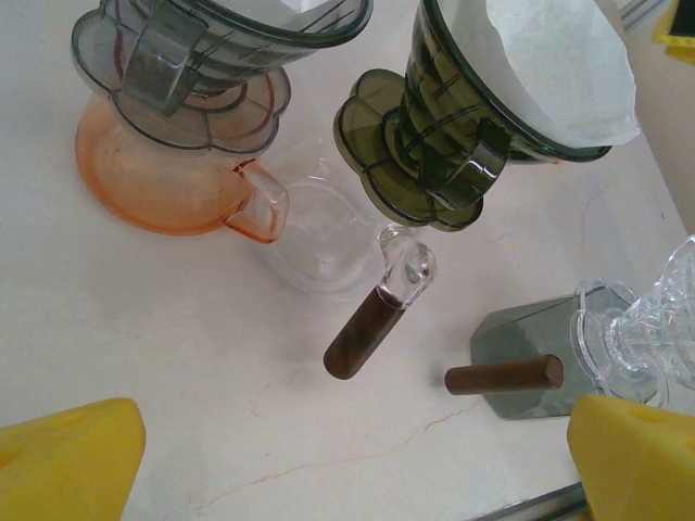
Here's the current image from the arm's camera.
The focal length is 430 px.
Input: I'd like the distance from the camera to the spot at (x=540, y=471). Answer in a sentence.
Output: The depth of the spot at (x=540, y=471) is 34.0cm.
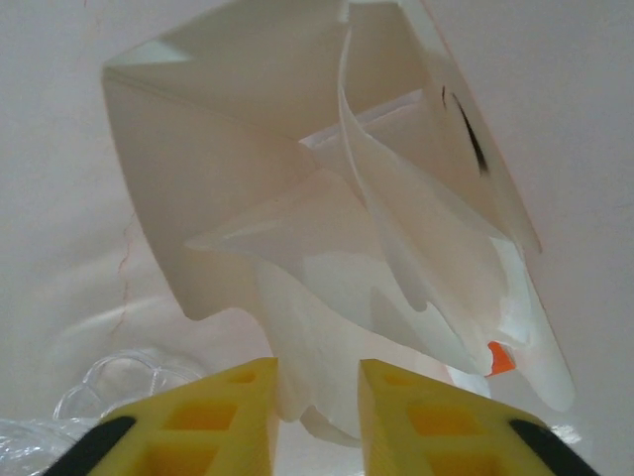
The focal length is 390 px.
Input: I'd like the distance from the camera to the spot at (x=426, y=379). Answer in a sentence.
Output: The depth of the spot at (x=426, y=379) is 7.8cm.
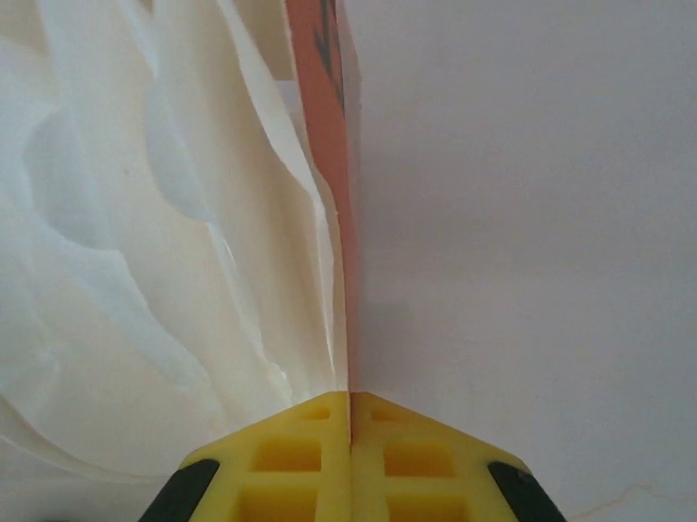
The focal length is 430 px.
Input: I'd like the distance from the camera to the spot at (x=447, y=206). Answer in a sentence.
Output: The depth of the spot at (x=447, y=206) is 19.4cm.
